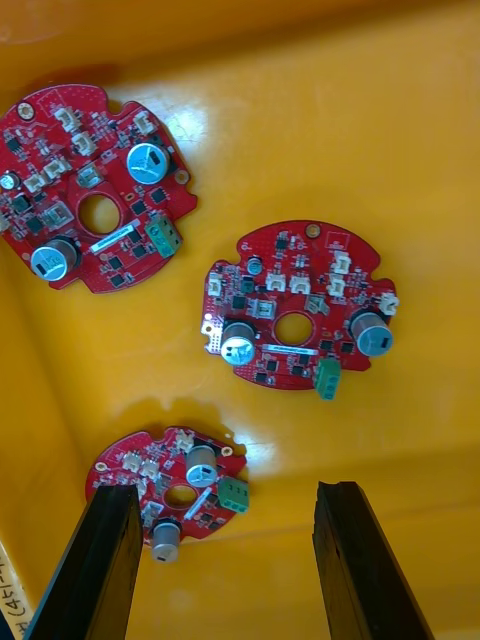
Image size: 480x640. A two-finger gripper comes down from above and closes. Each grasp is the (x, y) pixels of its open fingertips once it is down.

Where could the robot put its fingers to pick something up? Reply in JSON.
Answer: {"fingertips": [[32, 222], [85, 289]]}

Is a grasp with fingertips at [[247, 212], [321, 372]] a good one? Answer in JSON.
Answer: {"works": false, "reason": "finger_hits_object"}

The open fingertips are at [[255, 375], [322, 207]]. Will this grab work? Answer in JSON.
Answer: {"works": true}

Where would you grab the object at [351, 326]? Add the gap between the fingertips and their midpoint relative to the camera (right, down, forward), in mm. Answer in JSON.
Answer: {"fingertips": [[211, 212], [229, 373]], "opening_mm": 82, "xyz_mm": [-4, -6, 194]}

